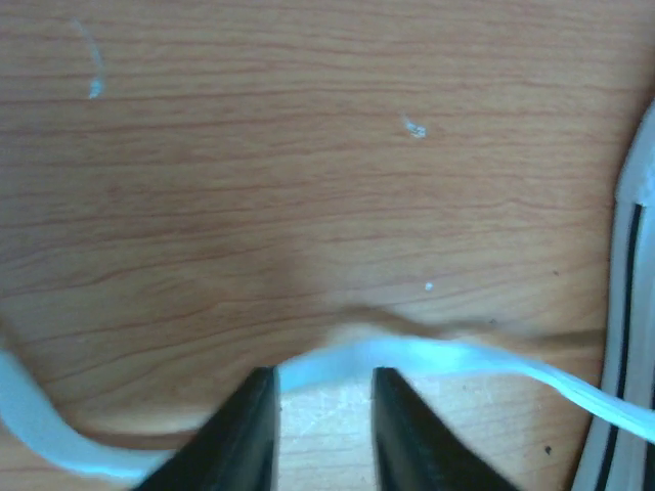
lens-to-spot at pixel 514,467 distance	5.6 inches
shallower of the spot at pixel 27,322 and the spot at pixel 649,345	The spot at pixel 27,322
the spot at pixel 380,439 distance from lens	3.6 inches
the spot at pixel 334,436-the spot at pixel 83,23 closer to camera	The spot at pixel 83,23
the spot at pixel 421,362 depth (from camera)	5.2 inches
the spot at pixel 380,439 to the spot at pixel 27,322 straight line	3.8 inches
